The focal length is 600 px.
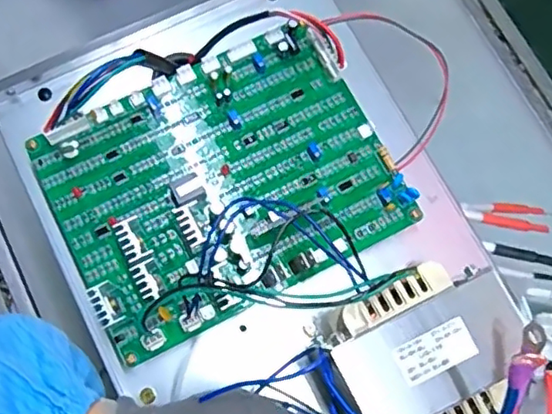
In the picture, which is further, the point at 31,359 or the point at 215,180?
the point at 215,180

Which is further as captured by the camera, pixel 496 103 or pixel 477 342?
pixel 496 103

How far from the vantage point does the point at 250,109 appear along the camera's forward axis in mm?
400

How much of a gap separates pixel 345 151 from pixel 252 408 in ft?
0.577

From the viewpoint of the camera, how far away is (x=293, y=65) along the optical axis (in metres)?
0.411

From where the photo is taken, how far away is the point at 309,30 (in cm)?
41.1

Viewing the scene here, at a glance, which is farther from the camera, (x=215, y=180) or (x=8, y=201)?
(x=8, y=201)

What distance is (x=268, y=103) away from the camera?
0.402 m

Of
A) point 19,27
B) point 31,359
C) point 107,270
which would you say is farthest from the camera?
point 19,27

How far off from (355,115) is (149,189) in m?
0.145

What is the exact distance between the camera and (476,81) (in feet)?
2.302

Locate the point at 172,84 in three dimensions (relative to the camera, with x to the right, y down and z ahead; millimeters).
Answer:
(-70, -81, 395)

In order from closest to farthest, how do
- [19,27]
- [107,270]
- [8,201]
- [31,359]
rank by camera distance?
[31,359], [107,270], [8,201], [19,27]

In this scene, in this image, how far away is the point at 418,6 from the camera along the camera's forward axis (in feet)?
2.394

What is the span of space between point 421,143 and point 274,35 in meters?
0.126

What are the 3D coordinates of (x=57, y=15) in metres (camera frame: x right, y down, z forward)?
(-0.259, -0.226, 0.692)

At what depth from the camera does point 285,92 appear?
15.97 inches

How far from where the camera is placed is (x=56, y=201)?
0.372 metres

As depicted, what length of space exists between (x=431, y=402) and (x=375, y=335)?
4.2cm

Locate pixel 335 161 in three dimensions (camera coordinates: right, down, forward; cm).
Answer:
(3.8, -3.0, 39.7)

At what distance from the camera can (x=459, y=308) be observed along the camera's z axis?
0.314m

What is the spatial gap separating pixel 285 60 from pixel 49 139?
0.544 feet

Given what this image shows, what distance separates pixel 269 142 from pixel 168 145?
67 mm
